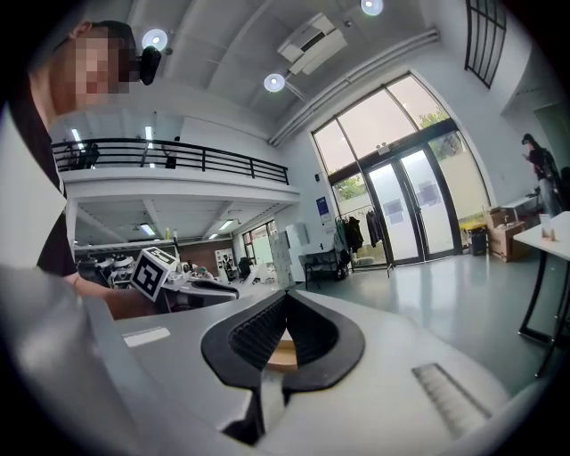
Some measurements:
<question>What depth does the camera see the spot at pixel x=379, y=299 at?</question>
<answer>about 5.2 ft</answer>
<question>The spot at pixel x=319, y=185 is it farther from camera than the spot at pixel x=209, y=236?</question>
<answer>no</answer>
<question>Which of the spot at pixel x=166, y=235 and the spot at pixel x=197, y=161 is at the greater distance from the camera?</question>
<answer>the spot at pixel x=197, y=161</answer>
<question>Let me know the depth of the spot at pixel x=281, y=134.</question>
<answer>about 13.3 ft</answer>
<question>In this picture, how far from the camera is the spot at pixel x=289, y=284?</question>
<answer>about 13.0 ft</answer>
